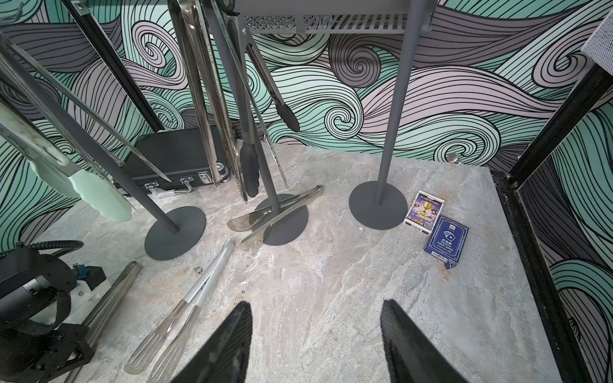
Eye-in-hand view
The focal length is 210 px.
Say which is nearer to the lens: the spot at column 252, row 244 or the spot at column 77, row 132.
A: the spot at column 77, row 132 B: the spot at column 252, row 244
A
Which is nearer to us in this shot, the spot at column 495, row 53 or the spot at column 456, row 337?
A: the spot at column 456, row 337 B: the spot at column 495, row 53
A
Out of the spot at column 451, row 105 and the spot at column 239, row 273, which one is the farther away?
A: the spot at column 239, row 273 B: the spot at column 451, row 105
B
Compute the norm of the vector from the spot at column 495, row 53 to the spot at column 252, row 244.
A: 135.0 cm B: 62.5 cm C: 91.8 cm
B
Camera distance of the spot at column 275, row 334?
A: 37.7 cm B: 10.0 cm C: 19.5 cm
A
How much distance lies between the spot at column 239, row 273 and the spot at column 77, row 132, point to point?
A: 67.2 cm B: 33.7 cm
B
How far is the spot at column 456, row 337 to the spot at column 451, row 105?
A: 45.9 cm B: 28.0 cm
A
